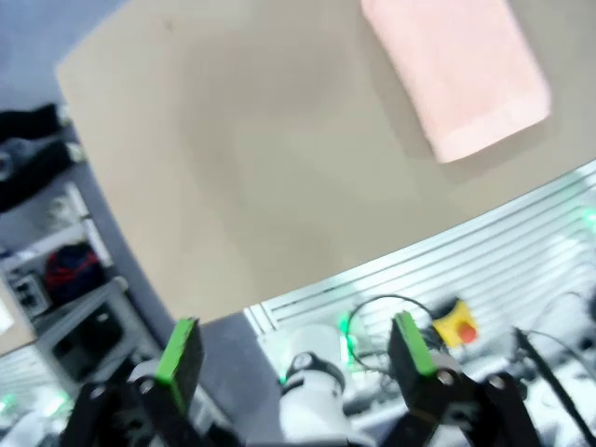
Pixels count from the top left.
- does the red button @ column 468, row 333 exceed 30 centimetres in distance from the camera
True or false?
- True.
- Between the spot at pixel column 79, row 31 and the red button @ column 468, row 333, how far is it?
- 205.1 centimetres.
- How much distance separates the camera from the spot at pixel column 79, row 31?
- 127.8 centimetres.
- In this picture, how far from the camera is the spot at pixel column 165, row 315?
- 170.4 centimetres.
